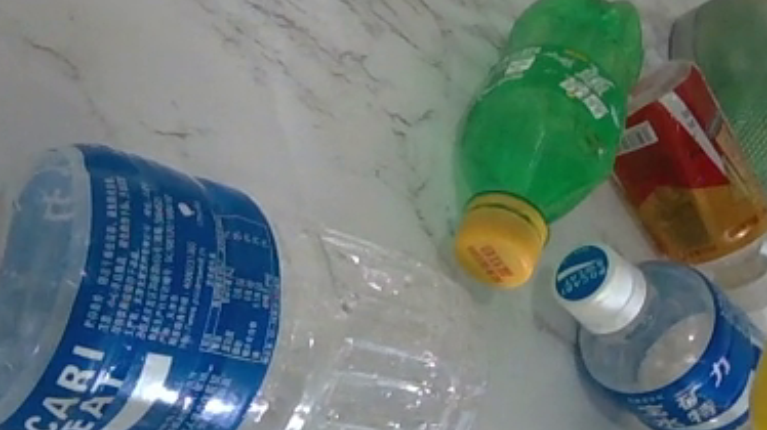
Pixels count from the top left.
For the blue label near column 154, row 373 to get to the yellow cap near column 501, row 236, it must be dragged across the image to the right.
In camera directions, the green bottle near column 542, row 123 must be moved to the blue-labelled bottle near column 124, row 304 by 12 centimeters to the left, 3 centimeters down and 16 centimeters back.
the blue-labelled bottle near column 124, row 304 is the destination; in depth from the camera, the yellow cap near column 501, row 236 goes closer
